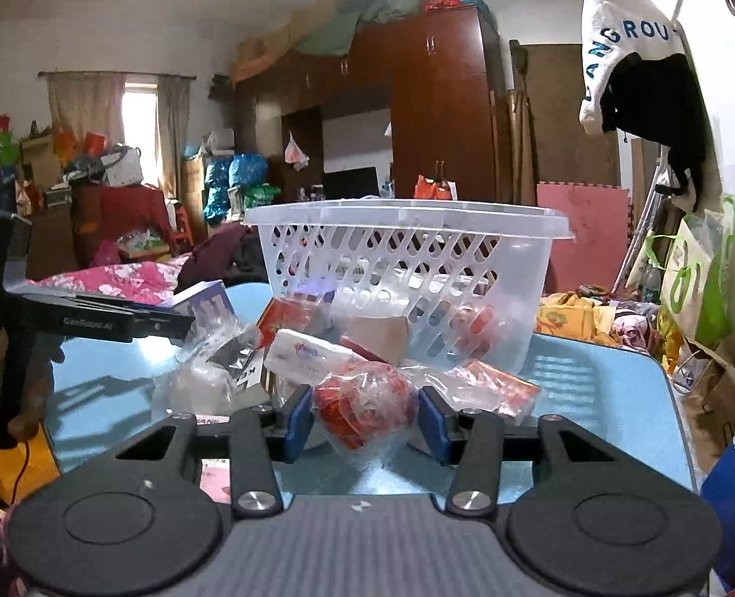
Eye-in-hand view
Verify: pixel <387, 150> has smaller depth from the camera than pixel <364, 15>.
=> nope
Which object has the greater depth, pixel <111, 74> or pixel <54, 268>?
=> pixel <111, 74>
Can you tell if pixel <455, 161> is more than 3.5m away from the camera?
=> nope
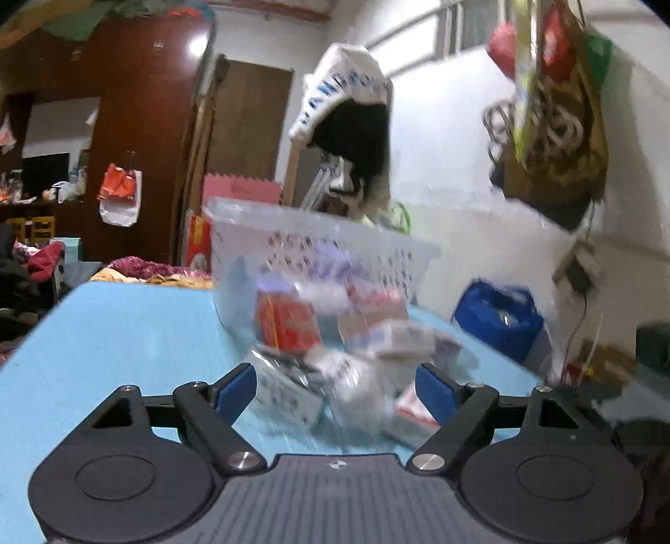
Verify: pixel <405, 189> has smaller depth from the camera than pixel <254, 129>.
=> yep
Which object has the greater depth, pixel <269, 39> or pixel <181, 342>?
=> pixel <269, 39>
Can you tell if pixel <239, 108> is more than 1m away from the camera?
=> yep
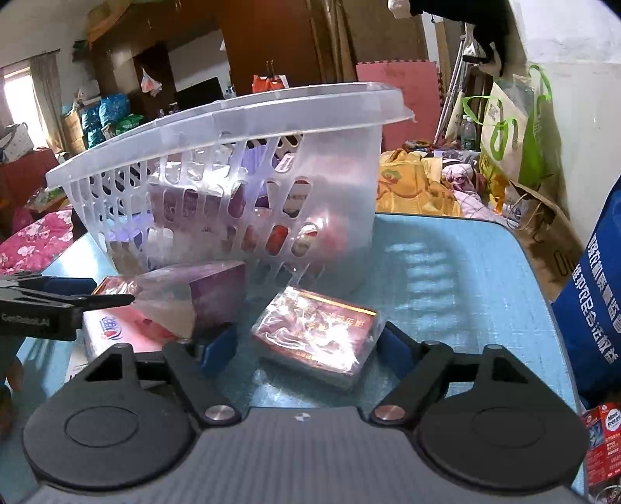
Verify: pixel <453, 223> has smaller depth from the camera than pixel <535, 227>.
=> yep
Which object has the greater depth, pixel <442, 36> or pixel <221, 180>?
=> pixel <442, 36>
Can you tell if pixel <531, 296> is more than 0.067m away from the camera?
=> yep
